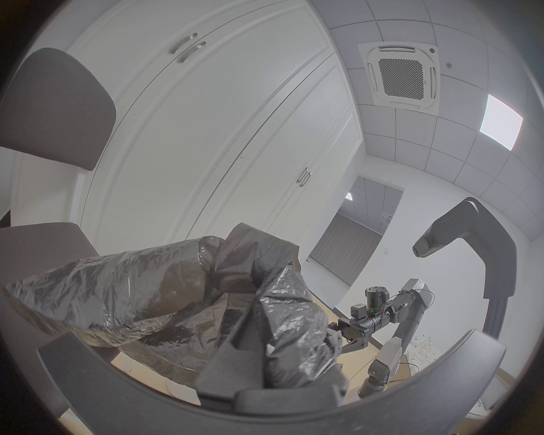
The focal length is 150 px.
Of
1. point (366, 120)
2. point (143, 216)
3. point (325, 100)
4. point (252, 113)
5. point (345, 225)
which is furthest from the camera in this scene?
point (345, 225)

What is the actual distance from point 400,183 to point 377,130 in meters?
1.006

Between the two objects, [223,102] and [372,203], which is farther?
[372,203]

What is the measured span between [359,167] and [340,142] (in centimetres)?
223.3

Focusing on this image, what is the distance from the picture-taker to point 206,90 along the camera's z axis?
14.10 inches

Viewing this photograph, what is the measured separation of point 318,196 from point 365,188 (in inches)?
142.54

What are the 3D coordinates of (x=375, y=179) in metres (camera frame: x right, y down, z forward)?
(1.982, -0.734, 2.396)

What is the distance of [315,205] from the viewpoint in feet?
3.472

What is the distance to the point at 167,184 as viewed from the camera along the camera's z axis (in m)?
0.426

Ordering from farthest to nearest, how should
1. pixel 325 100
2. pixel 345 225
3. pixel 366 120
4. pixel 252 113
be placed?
pixel 345 225
pixel 366 120
pixel 325 100
pixel 252 113

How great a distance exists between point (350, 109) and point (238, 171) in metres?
0.954

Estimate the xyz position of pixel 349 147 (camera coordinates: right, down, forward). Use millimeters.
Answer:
(623, -565, 1024)

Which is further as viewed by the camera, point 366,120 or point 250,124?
point 366,120

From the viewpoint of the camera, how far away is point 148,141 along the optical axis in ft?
1.082

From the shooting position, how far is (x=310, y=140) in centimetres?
74.3

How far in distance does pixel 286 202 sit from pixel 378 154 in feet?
9.231

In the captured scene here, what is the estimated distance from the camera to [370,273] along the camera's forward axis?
1.925m

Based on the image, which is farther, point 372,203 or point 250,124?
point 372,203

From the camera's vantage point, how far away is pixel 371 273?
1919 mm

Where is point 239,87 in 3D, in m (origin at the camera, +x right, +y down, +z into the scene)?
(-0.117, -0.469, 0.413)

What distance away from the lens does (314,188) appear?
0.953 meters

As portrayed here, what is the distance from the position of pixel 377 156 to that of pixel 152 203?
346.1cm

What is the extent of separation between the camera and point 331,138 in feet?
2.773
